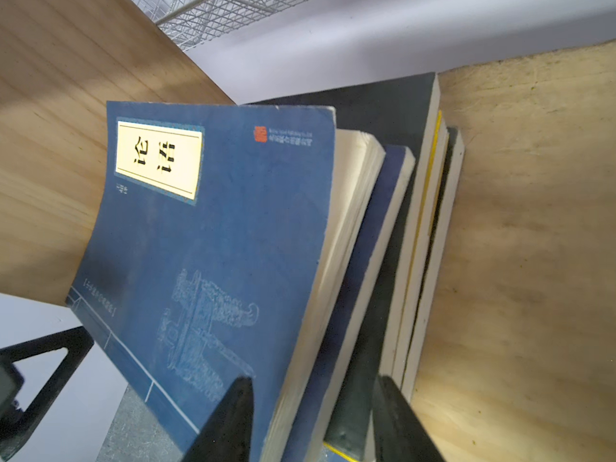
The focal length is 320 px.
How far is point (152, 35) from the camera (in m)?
0.244
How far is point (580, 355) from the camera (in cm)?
11.8
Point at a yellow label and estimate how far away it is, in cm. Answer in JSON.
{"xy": [157, 151], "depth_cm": 17.9}
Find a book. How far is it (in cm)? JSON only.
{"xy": [211, 272], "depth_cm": 13.5}
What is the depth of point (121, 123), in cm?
20.8
